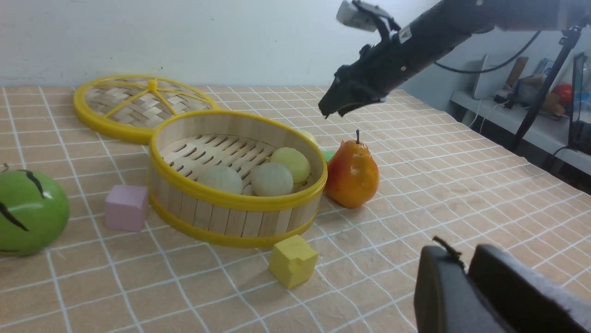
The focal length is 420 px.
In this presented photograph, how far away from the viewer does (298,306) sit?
403 millimetres

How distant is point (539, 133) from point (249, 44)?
84.1 centimetres

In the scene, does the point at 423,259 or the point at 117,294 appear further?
the point at 117,294

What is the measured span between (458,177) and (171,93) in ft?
1.74

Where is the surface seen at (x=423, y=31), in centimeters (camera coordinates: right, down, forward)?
(14.1, -15.8, 47.2)

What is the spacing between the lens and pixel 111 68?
73.5cm

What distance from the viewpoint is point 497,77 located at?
4.853 ft

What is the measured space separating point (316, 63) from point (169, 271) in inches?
28.71

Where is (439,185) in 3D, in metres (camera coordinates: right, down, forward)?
(0.245, 0.023, 0.723)

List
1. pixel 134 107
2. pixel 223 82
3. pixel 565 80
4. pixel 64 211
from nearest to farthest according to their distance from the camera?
pixel 64 211 → pixel 134 107 → pixel 223 82 → pixel 565 80

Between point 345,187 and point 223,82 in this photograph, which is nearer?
point 345,187

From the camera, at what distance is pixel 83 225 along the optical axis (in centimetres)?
42.7

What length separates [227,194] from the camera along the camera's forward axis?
0.42m

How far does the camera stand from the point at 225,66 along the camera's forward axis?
869mm

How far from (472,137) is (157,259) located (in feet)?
2.76

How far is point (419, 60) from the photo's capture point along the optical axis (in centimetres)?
48.8

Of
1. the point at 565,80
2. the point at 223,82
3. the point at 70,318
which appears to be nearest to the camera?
the point at 70,318

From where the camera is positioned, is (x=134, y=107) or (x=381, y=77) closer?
(x=381, y=77)

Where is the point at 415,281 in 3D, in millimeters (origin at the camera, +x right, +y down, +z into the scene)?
(135, 126, 479)

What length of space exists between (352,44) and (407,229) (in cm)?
62.4

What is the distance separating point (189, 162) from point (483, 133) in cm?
121.6

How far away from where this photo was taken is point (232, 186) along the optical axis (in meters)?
0.46

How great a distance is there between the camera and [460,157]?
870mm
